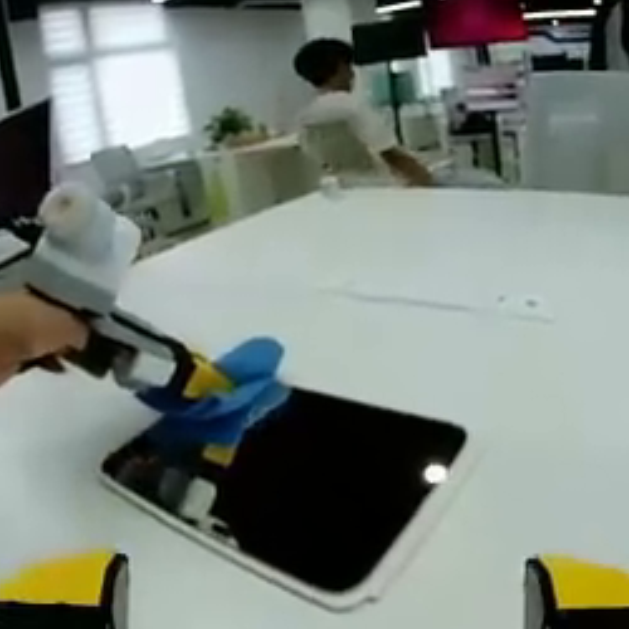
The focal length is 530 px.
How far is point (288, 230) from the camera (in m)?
1.004
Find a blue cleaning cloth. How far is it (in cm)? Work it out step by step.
Location: (217, 418)
Edge pixels: (154, 436), (276, 375)
Apparent span = √((276 - 154)² + (436 - 375)²) = 136 px
Real span ≈ 10.9 cm
Distance from the camera = focal length × real span / apparent span = 530 × 10.9 / 136 = 42.5 cm
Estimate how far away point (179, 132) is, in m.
5.204
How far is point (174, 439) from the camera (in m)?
0.386
